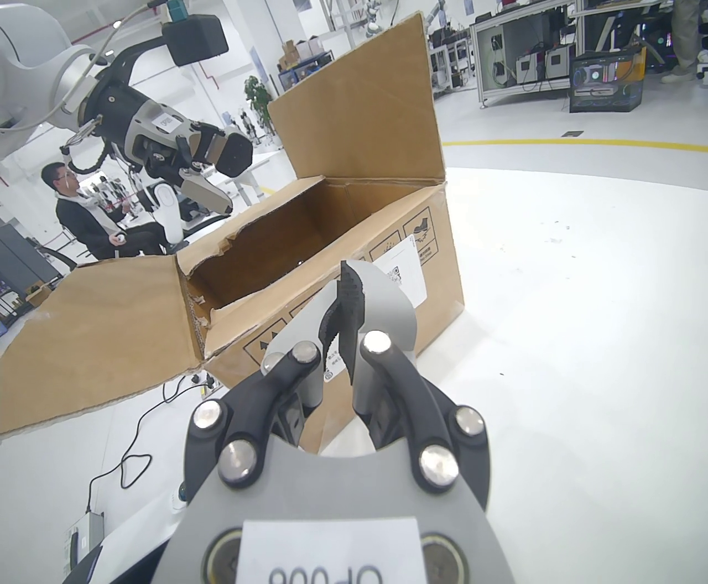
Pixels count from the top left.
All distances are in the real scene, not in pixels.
Operator: How far is the spot at x=246, y=335 located from the spot at x=530, y=27?
Robot: 4.42 m
Operator: What is the true 3D distance from the spot at x=417, y=20 to the spot at x=602, y=183?
Robot: 0.42 m
Operator: Which of the spot at x=530, y=27 and the spot at x=246, y=335 is the camera farther from?
Robot: the spot at x=530, y=27
Operator: How far back from the lens is the spot at x=76, y=501?
Robot: 1.08 m
Operator: Tell me which of the spot at x=266, y=433 and the spot at x=316, y=306 is more distant from the lens.
Robot: the spot at x=316, y=306
